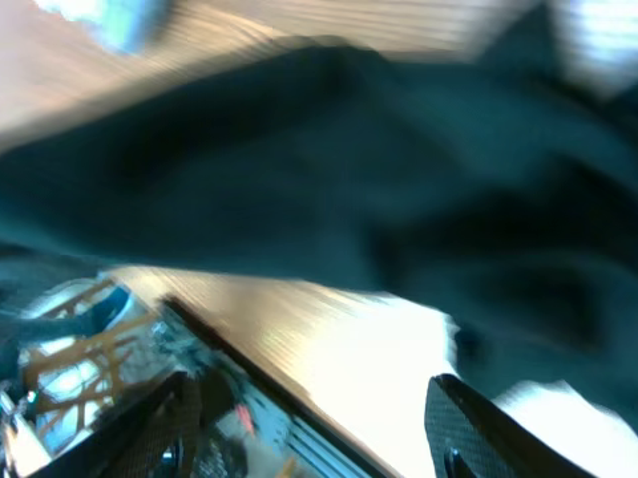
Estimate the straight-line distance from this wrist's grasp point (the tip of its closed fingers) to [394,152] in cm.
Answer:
20.9

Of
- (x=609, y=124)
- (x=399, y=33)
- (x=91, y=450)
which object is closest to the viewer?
(x=91, y=450)

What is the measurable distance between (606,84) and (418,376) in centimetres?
26.0

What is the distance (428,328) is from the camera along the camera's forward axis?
36.0 centimetres

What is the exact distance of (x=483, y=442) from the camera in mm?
66

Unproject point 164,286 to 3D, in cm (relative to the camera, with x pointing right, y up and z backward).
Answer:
(-21.6, -6.6, -59.8)

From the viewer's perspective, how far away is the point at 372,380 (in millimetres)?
412

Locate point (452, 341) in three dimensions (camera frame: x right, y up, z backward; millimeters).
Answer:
(106, -82, -345)

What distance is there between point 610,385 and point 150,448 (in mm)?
297

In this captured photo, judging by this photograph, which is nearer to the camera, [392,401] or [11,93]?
[392,401]

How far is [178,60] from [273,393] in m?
0.38

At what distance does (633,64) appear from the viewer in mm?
234

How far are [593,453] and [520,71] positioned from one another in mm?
269

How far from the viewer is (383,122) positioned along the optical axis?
0.28 metres

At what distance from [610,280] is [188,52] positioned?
0.42 metres

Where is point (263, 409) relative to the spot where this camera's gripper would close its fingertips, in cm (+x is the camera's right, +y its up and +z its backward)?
(-6.1, -16.2, -39.9)

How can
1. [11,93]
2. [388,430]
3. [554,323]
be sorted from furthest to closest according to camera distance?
[11,93], [388,430], [554,323]

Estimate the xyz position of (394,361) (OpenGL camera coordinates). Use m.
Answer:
(0.068, -0.111, -0.392)

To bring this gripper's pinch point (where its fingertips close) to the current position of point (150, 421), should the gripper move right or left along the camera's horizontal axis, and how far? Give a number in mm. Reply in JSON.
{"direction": "left", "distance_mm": 25}

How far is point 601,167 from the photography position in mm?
232

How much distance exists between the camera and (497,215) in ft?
0.86

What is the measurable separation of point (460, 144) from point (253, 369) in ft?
1.21

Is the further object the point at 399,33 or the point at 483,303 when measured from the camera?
the point at 399,33

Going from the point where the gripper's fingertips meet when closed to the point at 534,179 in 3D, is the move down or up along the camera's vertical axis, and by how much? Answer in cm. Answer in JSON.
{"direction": "up", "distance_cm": 6.9}

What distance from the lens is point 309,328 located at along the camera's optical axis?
17.56 inches

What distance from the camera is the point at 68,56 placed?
0.58 metres
